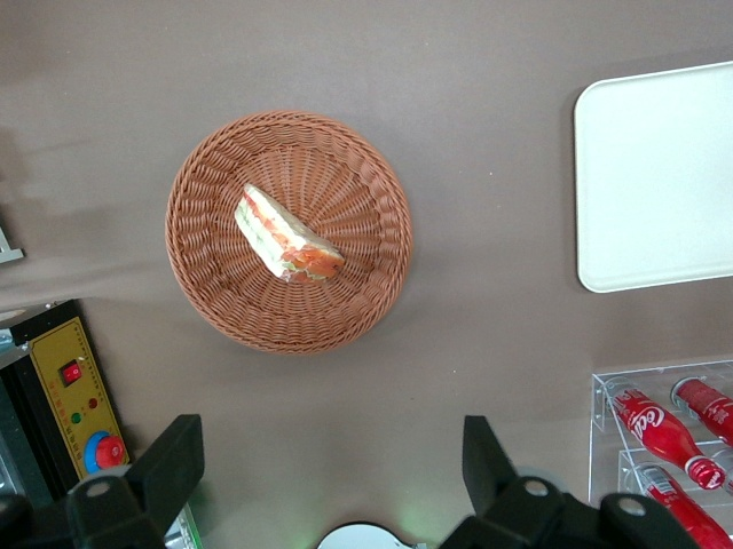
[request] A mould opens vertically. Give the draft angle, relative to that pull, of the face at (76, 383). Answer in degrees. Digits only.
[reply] 2
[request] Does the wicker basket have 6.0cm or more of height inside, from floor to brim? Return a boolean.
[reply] false
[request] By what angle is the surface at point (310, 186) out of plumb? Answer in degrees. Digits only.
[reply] 87
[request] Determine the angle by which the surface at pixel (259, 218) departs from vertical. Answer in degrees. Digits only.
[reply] 42
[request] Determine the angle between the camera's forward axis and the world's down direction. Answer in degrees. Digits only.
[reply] 14
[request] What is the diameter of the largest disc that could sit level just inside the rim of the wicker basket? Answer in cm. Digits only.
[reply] 27.2
